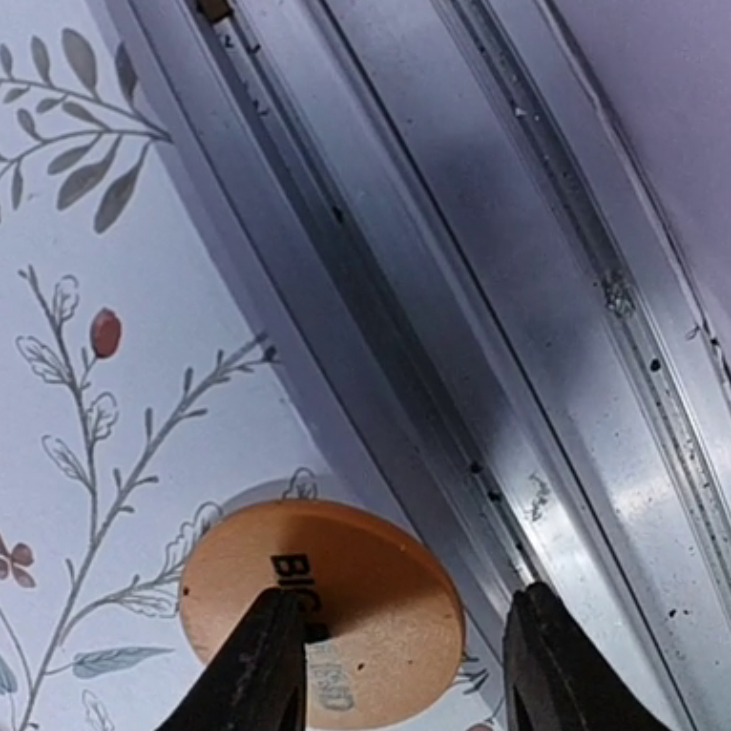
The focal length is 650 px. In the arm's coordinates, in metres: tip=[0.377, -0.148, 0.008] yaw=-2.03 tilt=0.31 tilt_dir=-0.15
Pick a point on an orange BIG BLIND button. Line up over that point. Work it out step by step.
Orange BIG BLIND button: at (378, 598)
Spot straight below the gripper: (404, 613)
Error right in the image: about -0.004 m
Error up in the image: about 0.005 m
Image right, in the arm's axes = (cos(yaw), sin(yaw)) = (cos(-2.03), sin(-2.03)) = (-0.443, -0.896)
Image up, in the arm's axes = (-sin(yaw), cos(yaw)) = (0.896, -0.443)
Move = error right * image right + error up * image up = -0.004 * (-0.443, -0.896) + 0.005 * (0.896, -0.443) = (0.006, 0.001) m
Target = tip + move = (0.377, -0.148) + (0.006, 0.001) = (0.383, -0.147) m
Distance to move = sqrt(0.006^2 + 0.001^2) = 0.006 m
Lined up before moving (within 0.02 m)? 0.006 < 0.02, so yes
